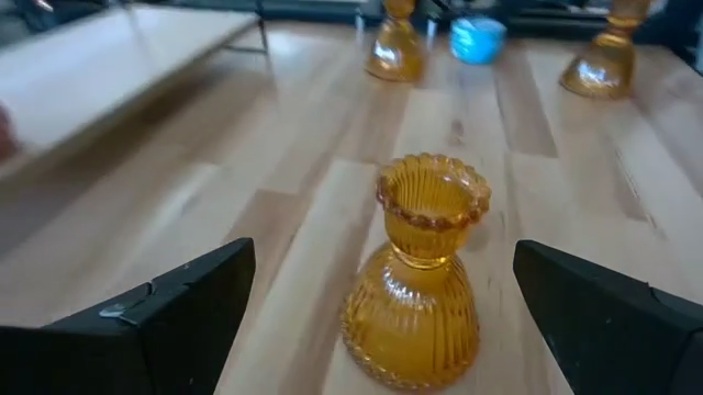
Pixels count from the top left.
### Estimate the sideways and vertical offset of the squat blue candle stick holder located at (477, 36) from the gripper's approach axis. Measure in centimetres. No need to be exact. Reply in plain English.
Aligning the claw with the squat blue candle stick holder located at (477, 36) in the gripper's own frame takes 14 centimetres to the right and 10 centimetres up.

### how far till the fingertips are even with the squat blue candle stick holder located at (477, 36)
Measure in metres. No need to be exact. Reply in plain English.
Ignoring sideways offset, the squat blue candle stick holder located at (477, 36) is ahead of the fingertips along the gripper's axis by 0.38 metres.

